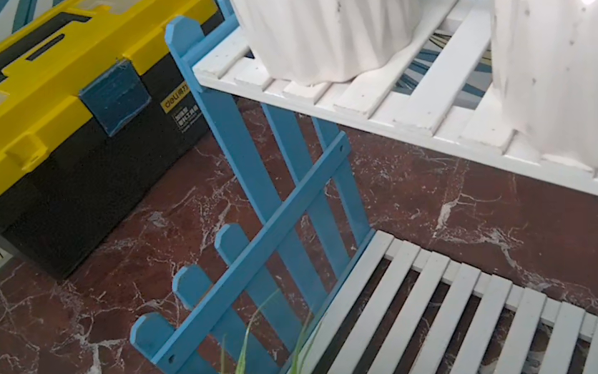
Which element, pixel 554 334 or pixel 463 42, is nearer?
pixel 463 42

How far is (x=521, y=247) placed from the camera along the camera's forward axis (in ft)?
1.459

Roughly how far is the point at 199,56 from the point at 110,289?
0.381 meters

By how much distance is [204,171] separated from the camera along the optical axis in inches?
26.29

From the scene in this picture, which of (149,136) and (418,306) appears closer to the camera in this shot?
(418,306)

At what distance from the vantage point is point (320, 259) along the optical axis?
517mm

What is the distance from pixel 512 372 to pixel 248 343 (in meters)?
0.208

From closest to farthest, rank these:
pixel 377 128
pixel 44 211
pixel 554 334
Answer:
pixel 377 128
pixel 554 334
pixel 44 211

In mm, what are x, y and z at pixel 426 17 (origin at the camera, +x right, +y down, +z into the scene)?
(67, -82, 240)

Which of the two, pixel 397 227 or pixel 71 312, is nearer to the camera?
pixel 397 227

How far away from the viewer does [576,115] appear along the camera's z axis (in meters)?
0.140

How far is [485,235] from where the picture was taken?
46.8cm

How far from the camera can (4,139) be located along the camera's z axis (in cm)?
52.2

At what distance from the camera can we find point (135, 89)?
1.958 feet

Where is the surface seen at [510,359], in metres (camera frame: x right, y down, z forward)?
(0.173, 0.131, 0.367)

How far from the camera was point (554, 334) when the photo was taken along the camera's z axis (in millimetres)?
366

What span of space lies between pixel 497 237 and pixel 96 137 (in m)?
0.442

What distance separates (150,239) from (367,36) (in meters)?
0.465

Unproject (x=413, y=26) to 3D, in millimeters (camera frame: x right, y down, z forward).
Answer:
(58, -74, 231)

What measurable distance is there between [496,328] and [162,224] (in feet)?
1.340

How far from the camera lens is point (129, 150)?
623 millimetres

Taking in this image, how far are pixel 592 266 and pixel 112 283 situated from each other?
19.98 inches

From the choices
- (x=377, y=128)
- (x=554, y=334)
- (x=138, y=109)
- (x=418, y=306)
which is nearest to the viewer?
(x=377, y=128)
